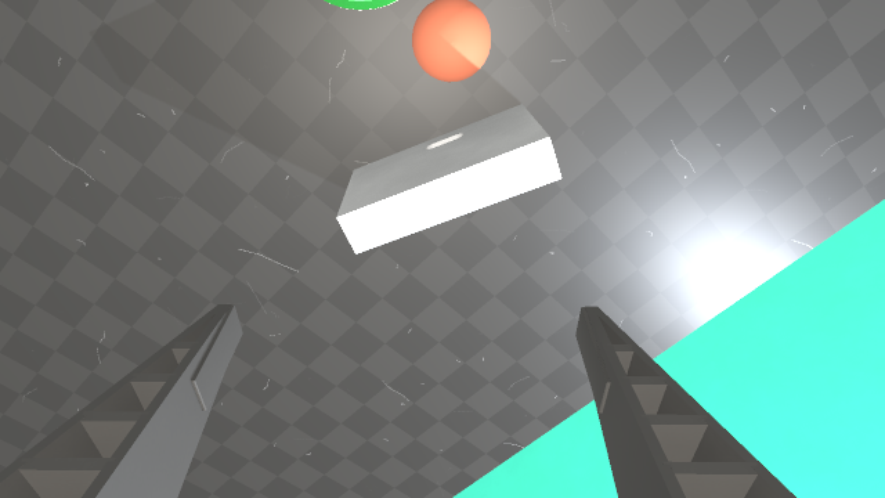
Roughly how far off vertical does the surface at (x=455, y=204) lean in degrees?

90 deg

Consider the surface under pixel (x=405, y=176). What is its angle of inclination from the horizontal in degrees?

90 deg

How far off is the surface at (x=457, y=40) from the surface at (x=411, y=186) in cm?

8 centimeters

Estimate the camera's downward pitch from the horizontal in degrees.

63 deg

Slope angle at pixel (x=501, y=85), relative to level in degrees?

0 deg

